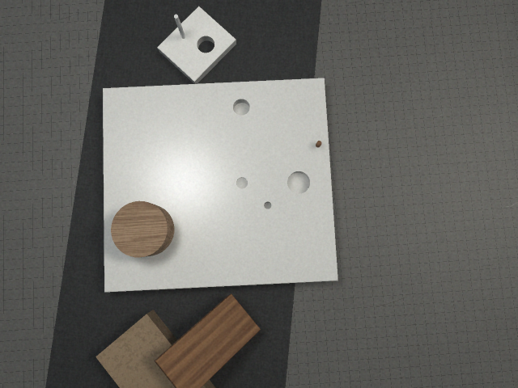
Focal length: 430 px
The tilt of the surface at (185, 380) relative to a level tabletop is 21 degrees.
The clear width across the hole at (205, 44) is 2 centimetres.
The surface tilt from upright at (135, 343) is 90 degrees.
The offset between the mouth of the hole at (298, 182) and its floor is 1 centimetre.
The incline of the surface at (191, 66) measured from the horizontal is 0 degrees.
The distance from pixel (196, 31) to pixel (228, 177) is 16 centimetres.
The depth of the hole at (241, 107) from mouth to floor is 1 centimetre.
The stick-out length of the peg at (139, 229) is 3 centimetres.
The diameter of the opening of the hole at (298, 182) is 2 centimetres.
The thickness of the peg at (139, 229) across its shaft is 5 centimetres.
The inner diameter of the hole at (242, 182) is 1 centimetre.
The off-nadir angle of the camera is 6 degrees.
